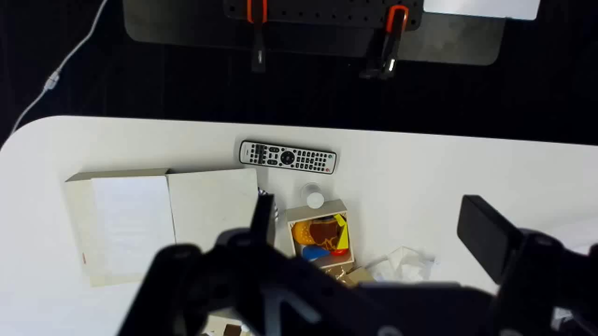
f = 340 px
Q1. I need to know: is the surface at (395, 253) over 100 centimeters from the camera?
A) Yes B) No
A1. B) No

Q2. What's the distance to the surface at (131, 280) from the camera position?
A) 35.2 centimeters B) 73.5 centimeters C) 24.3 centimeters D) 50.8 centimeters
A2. B) 73.5 centimeters

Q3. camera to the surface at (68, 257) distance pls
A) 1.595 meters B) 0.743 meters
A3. B) 0.743 meters

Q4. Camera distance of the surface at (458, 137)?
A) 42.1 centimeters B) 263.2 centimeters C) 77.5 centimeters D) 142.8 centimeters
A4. C) 77.5 centimeters

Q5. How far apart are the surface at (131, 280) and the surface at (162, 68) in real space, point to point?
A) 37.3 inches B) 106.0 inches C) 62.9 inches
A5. A) 37.3 inches

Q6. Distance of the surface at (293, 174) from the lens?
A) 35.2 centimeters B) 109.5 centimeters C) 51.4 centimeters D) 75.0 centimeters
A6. D) 75.0 centimeters

